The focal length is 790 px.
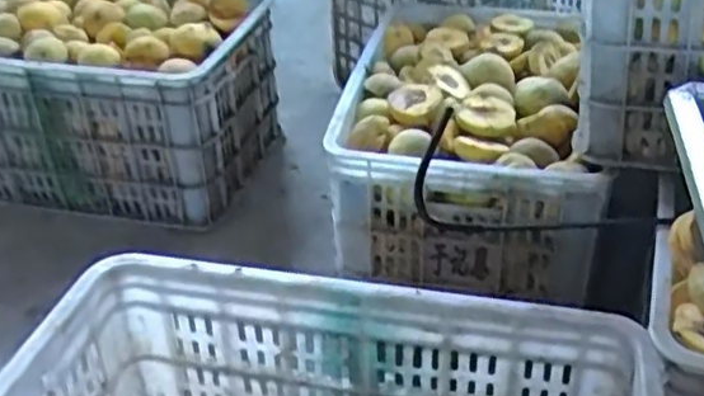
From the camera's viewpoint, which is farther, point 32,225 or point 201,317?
point 32,225

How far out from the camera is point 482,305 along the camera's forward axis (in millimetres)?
716

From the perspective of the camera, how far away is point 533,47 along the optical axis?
46.91 inches

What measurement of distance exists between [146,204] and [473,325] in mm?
741

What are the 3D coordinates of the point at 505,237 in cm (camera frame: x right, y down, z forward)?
(18.9, 5.0, 96.1)

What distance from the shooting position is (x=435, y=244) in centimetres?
101.4

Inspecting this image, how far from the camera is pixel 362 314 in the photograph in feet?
2.439

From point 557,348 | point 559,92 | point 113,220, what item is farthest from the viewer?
point 113,220

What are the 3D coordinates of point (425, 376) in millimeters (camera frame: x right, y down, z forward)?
(73, 175, 778)

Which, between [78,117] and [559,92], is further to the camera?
[78,117]

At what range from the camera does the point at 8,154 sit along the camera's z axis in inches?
52.28

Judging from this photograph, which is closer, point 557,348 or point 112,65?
point 557,348

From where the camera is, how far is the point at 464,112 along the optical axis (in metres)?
1.022

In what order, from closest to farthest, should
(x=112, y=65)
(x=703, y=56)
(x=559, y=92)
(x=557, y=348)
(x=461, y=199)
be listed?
1. (x=557, y=348)
2. (x=703, y=56)
3. (x=461, y=199)
4. (x=559, y=92)
5. (x=112, y=65)

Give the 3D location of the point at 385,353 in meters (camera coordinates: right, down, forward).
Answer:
(0.034, 0.151, 0.770)

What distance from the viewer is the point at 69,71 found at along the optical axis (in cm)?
120.7

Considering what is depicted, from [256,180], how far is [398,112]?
1.342 ft

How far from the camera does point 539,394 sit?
2.492 feet

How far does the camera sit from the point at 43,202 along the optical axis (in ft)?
4.465

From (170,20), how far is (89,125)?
22.5cm

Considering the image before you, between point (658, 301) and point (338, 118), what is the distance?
18.86 inches

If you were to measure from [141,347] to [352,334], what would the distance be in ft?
0.770

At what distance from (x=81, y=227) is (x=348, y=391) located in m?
0.727
